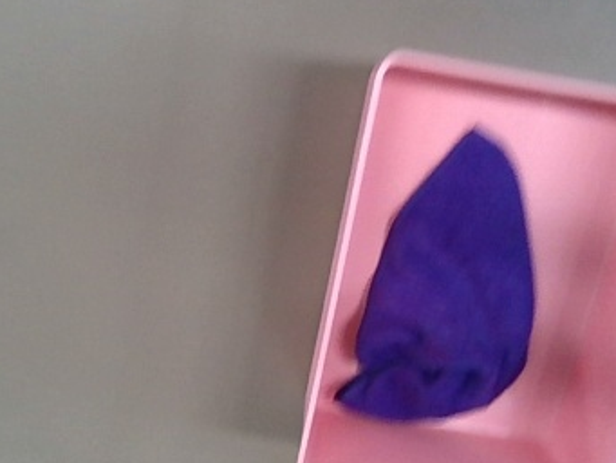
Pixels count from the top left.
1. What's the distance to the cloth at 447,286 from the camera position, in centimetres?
57.2 cm.
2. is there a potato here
Nope.
